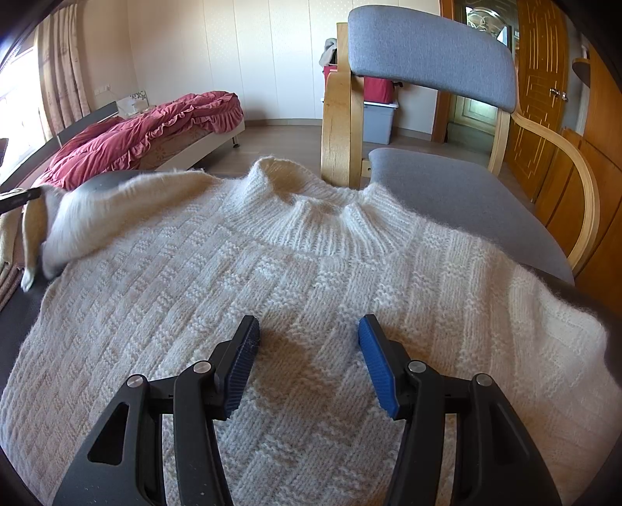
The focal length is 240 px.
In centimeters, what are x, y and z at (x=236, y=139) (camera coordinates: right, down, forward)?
(-60.7, -106.1, 188.4)

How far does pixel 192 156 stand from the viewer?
1.339 metres

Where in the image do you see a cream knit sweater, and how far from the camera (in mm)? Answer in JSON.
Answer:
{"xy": [241, 280], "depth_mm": 154}

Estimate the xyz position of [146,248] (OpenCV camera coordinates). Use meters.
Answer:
(-0.143, -0.009, 0.183)

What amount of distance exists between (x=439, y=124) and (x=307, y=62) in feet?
4.440

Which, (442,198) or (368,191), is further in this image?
(442,198)

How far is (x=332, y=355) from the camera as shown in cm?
11.7

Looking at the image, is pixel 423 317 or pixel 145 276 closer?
pixel 423 317

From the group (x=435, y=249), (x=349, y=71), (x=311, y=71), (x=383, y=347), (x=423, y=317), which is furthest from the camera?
(x=311, y=71)

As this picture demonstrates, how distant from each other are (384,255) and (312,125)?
2.374m

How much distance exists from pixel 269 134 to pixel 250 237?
217.2 cm

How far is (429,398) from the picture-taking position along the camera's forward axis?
2.37 inches

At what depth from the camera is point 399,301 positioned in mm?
135

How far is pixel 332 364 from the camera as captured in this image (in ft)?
0.371

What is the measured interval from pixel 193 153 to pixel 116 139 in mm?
585

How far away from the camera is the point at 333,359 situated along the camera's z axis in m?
0.115

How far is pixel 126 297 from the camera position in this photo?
0.483 ft

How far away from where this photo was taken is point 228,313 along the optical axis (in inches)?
5.39
